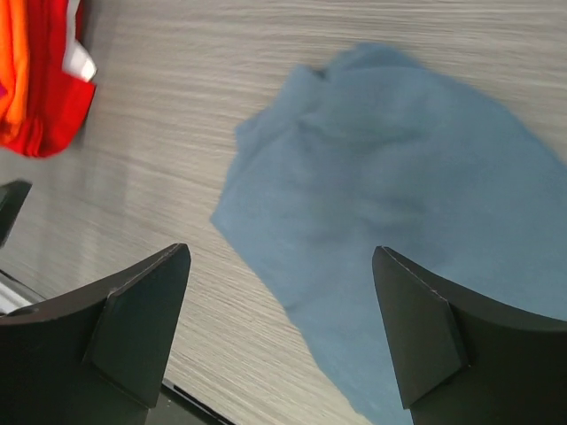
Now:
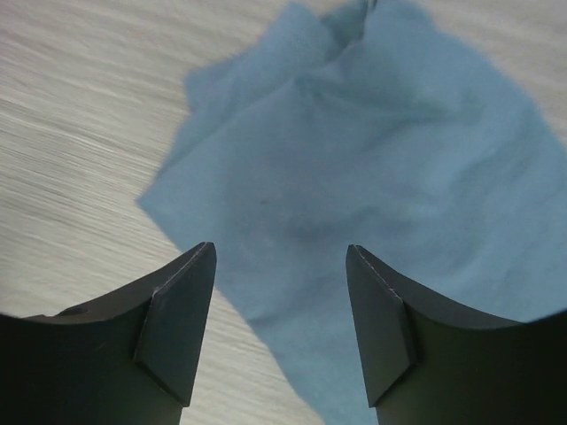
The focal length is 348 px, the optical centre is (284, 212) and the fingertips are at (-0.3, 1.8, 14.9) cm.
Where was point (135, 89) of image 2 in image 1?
[207, 142]
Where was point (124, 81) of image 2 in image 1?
[201, 137]
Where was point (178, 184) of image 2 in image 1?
[233, 206]
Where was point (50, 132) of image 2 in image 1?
[161, 176]
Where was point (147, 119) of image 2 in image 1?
[214, 161]
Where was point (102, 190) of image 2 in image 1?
[191, 213]
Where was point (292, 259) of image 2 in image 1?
[312, 259]
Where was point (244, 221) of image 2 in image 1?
[274, 231]
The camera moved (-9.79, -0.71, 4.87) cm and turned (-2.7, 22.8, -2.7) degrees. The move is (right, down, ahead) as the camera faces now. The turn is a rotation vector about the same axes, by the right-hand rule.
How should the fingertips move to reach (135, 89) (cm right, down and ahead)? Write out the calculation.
In image 1: (207, 142)
Lens distortion: small
With the camera's turn undone = (207, 142) rotated by (2.7, -22.8, 2.7) degrees = (41, 101)
Shift in x = 41 - 135 = -94 px
Pixels from centre = 41 - 284 = -243 px
Depth = (focal length * move right - pixels from centre * move ahead) / shift = (348 * (-9.79) - (-243) * 4.87) / (-94) = (-3406.92 - (-1183.41)) / (-94) = -2223.51 / (-94) = 23.7 cm
Right of the camera ≈ -10.3 cm
Down from the camera ≈ -8.4 cm
Offset = (right, down, depth) - fingertips = (-10.3, -8.4, 23.7) - (-0.3, 1.8, 14.9) = (-10.0, -10.2, 8.8) cm
Between the fingers? no
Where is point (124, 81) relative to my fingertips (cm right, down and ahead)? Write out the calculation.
In image 1: (201, 137)
Lens distortion: small
With the camera's turn undone = (201, 137) rotated by (2.7, -22.8, 2.7) degrees = (32, 94)
Shift in x = 32 - 124 = -92 px
Pixels from centre = 32 - 284 = -252 px
Depth = (focal length * move right - pixels from centre * move ahead) / shift = (348 * (-9.79) - (-252) * 4.87) / (-92) = (-3406.92 - (-1227.24)) / (-92) = -2179.68 / (-92) = 23.7 cm
Right of the camera = (x - centre x) * depth / focal length = (124 - 284) * 23.7 / 348 = -10.9 cm
Down from the camera = (y - centre y) * depth / focal length = (81 - 212) * 23.7 / 348 = -8.9 cm
Offset = (right, down, depth) - fingertips = (-10.9, -8.9, 23.7) - (-0.3, 1.8, 14.9) = (-10.6, -10.7, 8.8) cm
Between the fingers? no
